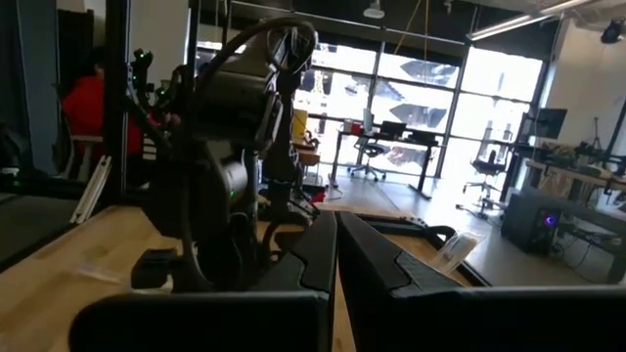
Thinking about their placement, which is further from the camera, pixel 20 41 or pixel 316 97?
pixel 316 97

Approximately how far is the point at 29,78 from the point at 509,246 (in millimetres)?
4479

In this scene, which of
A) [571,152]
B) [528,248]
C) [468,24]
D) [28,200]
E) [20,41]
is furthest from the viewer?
[468,24]

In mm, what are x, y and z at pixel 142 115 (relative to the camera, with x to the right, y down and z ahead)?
(-349, -119, 657)

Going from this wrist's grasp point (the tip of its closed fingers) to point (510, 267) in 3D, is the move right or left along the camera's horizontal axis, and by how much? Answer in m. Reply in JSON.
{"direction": "right", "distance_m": 1.598}

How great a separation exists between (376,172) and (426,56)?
172.6 centimetres

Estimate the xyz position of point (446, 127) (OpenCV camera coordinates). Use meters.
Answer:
(1.897, -0.638, 4.448)

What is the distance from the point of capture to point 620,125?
3231 millimetres

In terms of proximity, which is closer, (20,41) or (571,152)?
(20,41)

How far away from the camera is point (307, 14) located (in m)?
4.17

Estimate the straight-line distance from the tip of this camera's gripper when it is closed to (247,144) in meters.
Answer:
0.19

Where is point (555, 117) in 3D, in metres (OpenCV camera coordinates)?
(2.678, -0.607, 3.462)

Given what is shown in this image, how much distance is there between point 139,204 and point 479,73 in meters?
4.71

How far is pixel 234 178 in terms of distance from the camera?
258mm

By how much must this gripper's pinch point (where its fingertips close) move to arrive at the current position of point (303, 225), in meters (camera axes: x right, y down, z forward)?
(-0.027, 0.101, 0.626)

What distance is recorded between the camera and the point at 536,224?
113.43 inches

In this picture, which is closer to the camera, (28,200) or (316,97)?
(28,200)

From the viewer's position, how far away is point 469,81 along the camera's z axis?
4330 mm

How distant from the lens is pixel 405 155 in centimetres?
437.3

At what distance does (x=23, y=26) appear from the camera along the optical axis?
252.3cm

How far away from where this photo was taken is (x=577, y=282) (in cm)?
245.8

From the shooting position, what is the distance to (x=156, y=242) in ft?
1.84

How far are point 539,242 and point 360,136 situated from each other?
227.0cm

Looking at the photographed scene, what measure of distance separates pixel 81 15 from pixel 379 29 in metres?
3.37

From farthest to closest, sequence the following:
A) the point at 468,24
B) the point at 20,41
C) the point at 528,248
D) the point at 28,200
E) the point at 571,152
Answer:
the point at 468,24 > the point at 571,152 > the point at 528,248 > the point at 20,41 > the point at 28,200

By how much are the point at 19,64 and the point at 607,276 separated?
500.9cm

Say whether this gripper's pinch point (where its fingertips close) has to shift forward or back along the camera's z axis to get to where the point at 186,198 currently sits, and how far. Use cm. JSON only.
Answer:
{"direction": "forward", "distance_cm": 12.0}
